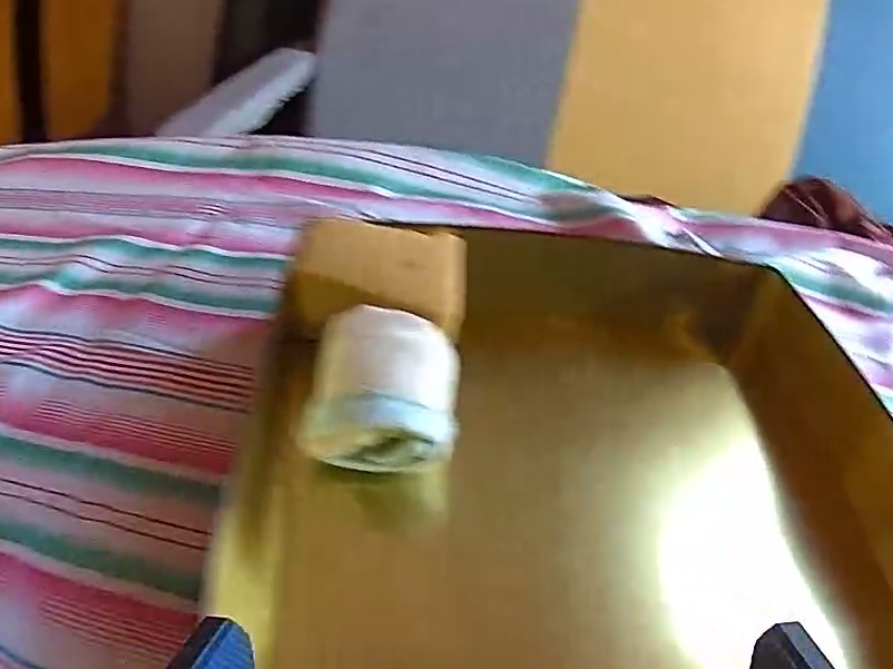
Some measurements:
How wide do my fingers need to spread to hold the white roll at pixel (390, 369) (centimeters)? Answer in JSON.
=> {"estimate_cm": 5.7}
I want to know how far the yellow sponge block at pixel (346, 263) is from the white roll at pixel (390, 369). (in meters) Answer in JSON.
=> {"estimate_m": 0.072}
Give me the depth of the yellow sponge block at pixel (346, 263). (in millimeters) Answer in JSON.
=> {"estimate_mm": 308}
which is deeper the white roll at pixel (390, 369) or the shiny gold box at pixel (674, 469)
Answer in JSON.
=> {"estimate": "shiny gold box"}
